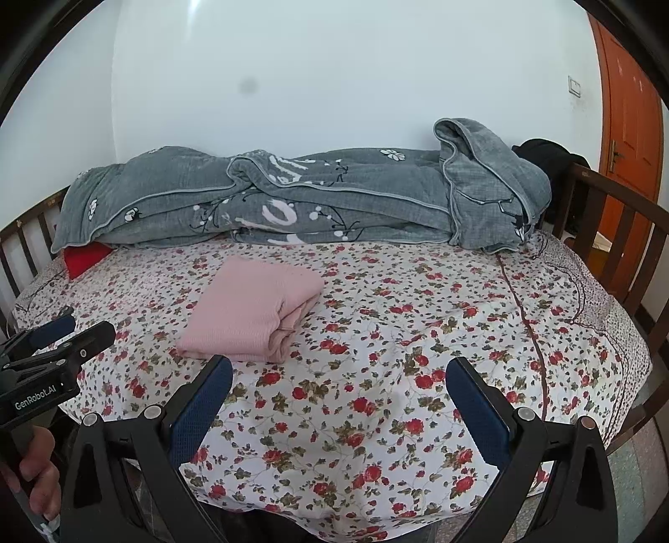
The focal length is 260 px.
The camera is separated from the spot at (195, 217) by 25.6 in.
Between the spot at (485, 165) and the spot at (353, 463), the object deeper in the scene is the spot at (485, 165).
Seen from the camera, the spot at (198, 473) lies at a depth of 8.8 in.
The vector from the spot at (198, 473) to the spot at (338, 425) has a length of 7.8 in.
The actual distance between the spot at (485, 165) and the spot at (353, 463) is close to 27.3 in.
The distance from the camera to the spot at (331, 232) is 26.0 in.
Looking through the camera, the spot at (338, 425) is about 10.5 in away.
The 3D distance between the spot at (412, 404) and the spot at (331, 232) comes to 19.1 in.
